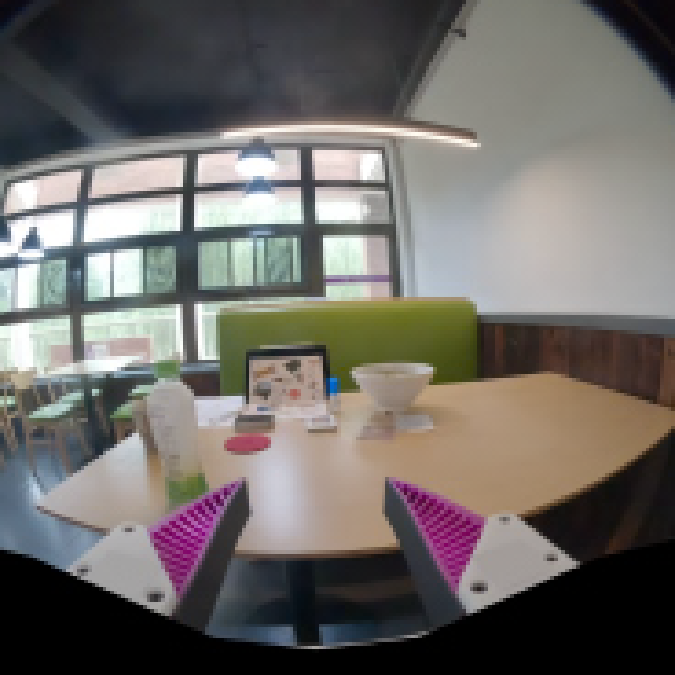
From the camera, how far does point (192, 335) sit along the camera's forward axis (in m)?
3.198

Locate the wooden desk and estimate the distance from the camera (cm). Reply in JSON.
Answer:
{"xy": [456, 464], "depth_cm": 43.6}

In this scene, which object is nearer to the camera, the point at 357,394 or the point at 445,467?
the point at 445,467

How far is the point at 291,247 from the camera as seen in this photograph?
132.64 inches

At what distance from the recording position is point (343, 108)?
2849mm

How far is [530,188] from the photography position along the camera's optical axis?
1332 millimetres

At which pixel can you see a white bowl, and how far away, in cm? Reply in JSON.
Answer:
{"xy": [390, 390], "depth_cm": 69.7}

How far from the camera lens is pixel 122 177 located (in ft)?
9.150

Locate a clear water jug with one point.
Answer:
[170, 438]

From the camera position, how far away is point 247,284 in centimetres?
329.3

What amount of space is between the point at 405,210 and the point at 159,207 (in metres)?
2.735

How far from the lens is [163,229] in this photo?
3.031 metres

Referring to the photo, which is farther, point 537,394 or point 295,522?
point 537,394

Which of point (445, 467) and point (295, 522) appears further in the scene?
point (445, 467)

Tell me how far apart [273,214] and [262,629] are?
11.627ft

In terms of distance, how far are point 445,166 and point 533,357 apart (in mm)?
1826

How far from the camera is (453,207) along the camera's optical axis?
2.246 meters

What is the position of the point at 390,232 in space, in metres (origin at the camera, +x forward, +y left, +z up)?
(3.533, -0.620, 1.205)

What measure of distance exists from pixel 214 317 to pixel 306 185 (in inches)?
70.88

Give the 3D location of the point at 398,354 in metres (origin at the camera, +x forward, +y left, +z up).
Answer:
(1.524, -0.291, -0.076)
